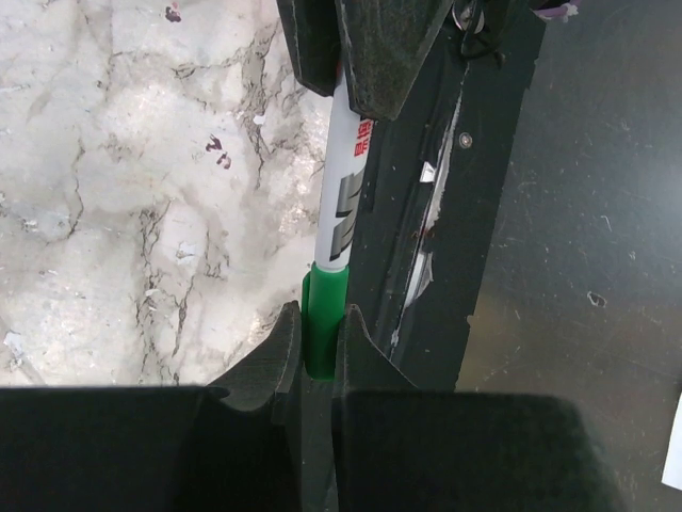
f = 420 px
| camera depth of point (285, 121) (mm) | 272 |
| depth excess of point (523, 51) over point (318, 344) (mm) | 226 |
| point (61, 48) depth estimate (mm) | 224 |
| Distance (the marker at (342, 203), point (318, 344)) (mm) | 45 |
| the marker at (342, 203) camera distance (mm) | 105 |
| point (277, 113) distance from lens (mm) | 271 |
